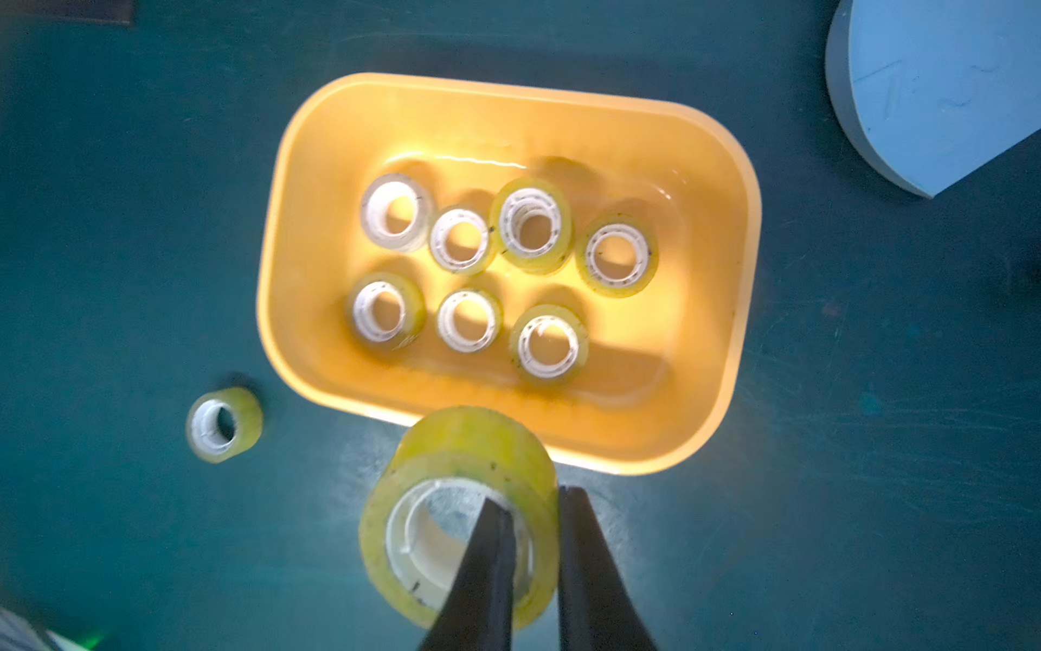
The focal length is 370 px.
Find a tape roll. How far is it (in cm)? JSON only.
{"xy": [468, 455], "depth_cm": 7.7}
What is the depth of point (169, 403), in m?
0.283
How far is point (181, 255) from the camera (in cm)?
28.3
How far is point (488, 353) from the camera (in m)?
0.249
